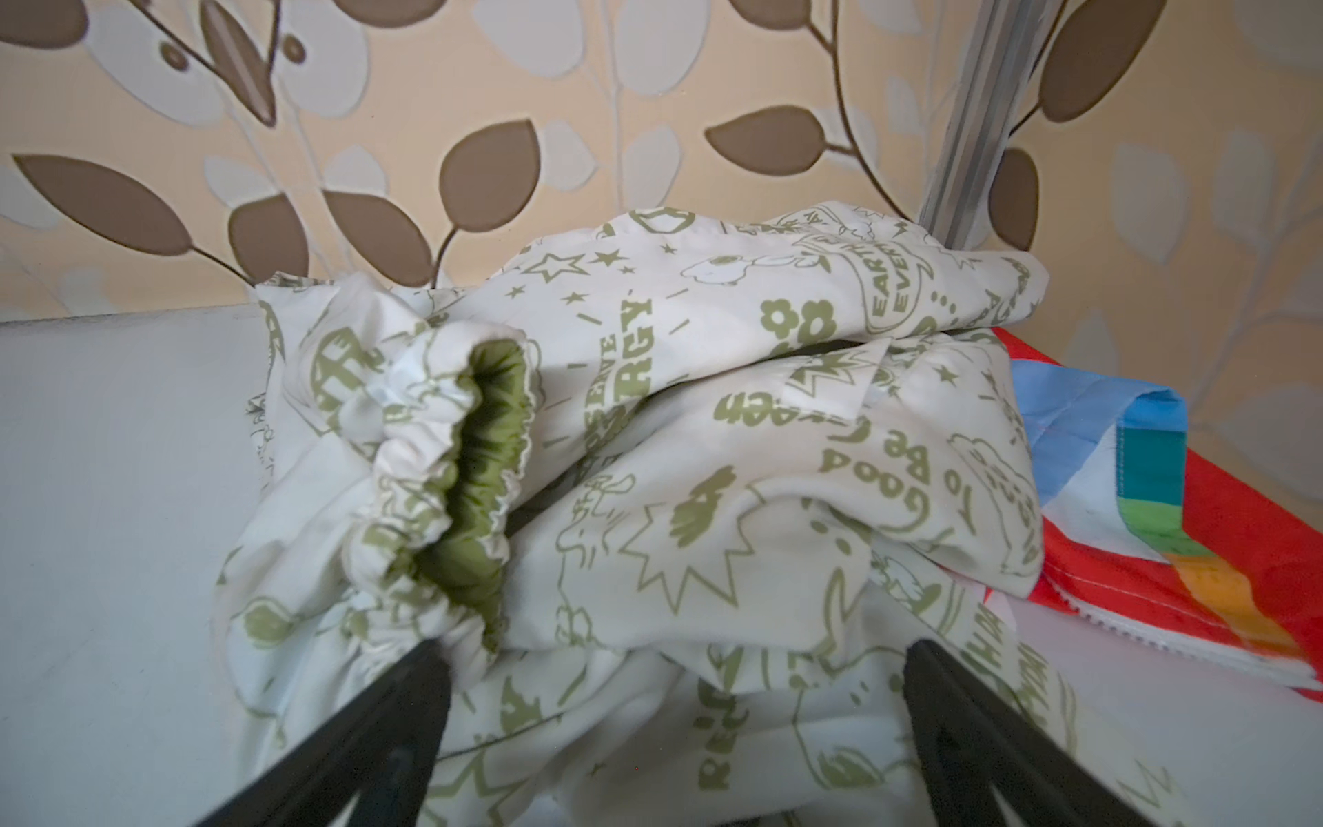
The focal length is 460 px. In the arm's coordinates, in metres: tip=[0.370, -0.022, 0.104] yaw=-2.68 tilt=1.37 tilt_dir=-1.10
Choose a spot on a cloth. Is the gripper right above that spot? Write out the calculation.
Cloth: pixel (1210, 598)
Where the gripper would land: (676, 805)
Gap right in the picture ≈ 0.211 m
Gap up in the picture ≈ 0.055 m
Picture right, in the arm's axes = (cos(yaw), sin(yaw)) = (cos(-2.68), sin(-2.68)) = (-0.895, -0.445)
Picture up, in the arm's axes = (-sin(yaw), cos(yaw)) = (0.445, -0.895)
Move = gap right × picture right + gap up × picture up = 0.211 × (-0.895, -0.445) + 0.055 × (0.445, -0.895) = (-0.164, -0.143) m
New position = tip + move = (0.370, -0.022) + (-0.164, -0.143) = (0.206, -0.165) m
Length of the move = √((-0.164)² + (-0.143)²) = 0.218 m
Lined up (within 0.02 m)? 0.218 ≥ 0.02, so no
